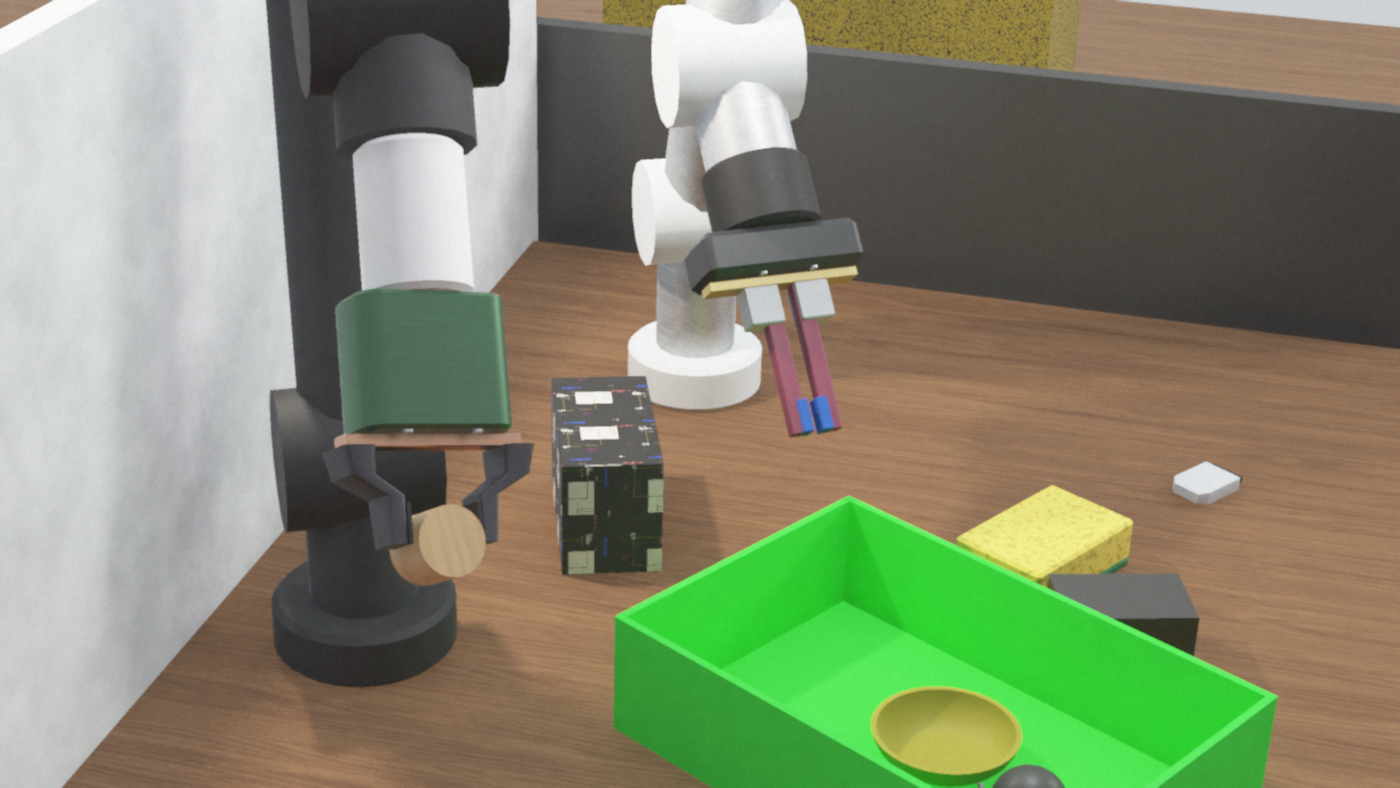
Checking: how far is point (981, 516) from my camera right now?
1.49 m

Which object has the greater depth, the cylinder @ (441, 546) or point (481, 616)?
point (481, 616)

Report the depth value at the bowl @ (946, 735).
1.24 m

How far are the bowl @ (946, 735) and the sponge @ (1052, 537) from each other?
0.20 m

